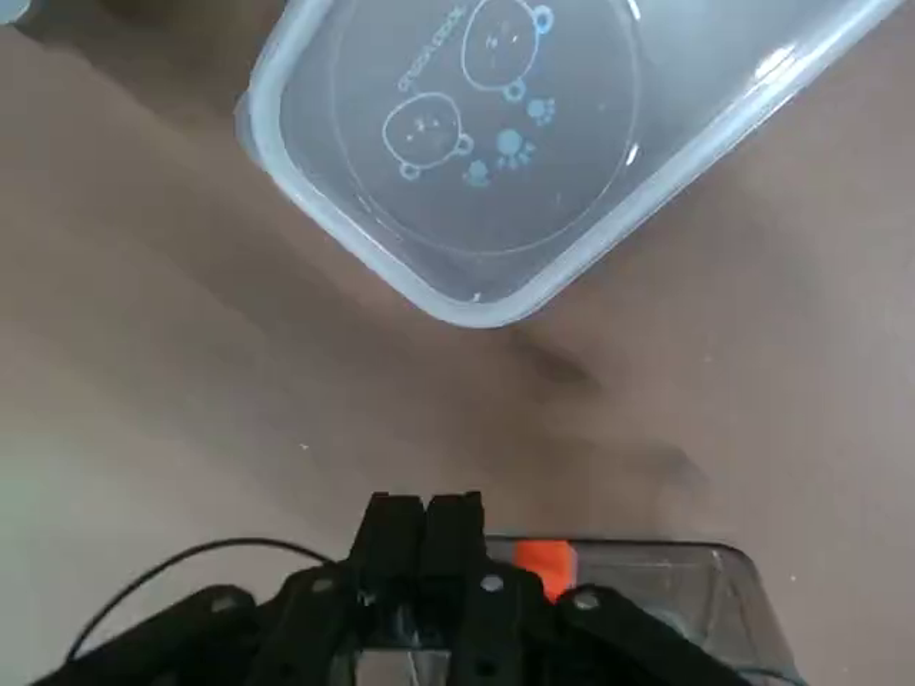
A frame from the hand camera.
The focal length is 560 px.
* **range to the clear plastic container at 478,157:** 0.169 m
